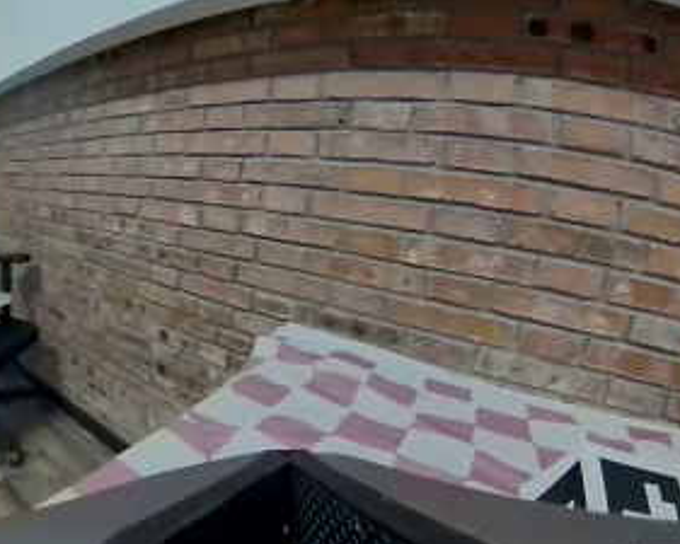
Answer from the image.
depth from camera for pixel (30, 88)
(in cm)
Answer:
It's about 107.0 cm away.
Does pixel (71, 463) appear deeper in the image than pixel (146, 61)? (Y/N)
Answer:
Y
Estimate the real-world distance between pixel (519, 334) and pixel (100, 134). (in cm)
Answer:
It comes to 121.9 cm.
